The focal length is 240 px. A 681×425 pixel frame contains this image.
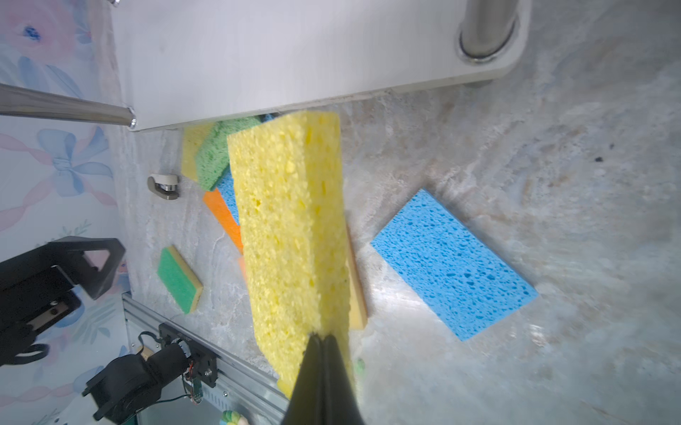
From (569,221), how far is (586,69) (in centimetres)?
10.1

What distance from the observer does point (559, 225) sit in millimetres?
186

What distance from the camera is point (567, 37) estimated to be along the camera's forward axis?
0.170 metres

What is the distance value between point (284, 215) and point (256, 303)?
0.068 metres

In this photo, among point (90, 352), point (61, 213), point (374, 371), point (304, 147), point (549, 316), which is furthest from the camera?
point (90, 352)

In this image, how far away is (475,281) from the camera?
20.9 centimetres

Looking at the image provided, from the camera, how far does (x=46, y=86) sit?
0.528 metres

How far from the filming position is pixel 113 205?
64.2 cm

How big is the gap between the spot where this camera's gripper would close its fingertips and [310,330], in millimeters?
9

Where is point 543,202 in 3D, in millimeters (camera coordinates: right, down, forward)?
(176, -8, 189)

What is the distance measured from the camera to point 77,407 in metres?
0.371

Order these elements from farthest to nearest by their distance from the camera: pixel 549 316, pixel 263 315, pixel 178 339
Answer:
1. pixel 178 339
2. pixel 549 316
3. pixel 263 315

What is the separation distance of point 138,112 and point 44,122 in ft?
1.268

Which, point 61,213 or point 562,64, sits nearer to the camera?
point 562,64

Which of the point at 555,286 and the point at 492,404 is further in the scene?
the point at 492,404

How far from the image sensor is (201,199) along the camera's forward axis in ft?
1.254

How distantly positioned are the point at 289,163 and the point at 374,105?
0.640ft

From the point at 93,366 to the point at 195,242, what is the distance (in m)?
0.533

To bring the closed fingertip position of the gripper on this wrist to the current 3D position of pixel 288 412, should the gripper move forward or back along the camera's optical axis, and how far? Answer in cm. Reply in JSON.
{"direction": "back", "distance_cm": 3.4}

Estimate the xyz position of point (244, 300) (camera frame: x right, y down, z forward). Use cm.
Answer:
(-12.9, 13.6, 39.8)

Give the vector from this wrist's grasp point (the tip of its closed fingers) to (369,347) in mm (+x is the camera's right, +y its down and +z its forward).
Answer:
(58, 103, 194)

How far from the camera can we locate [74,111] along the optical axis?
310mm

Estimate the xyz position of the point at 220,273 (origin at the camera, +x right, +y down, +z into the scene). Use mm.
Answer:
(-180, 100, 422)

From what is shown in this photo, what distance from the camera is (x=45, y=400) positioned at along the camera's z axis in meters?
0.563

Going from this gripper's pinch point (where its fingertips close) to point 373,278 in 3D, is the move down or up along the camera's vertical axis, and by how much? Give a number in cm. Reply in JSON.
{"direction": "down", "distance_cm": 2.1}

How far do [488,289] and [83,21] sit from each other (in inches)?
36.97

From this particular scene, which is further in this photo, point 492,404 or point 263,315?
point 492,404
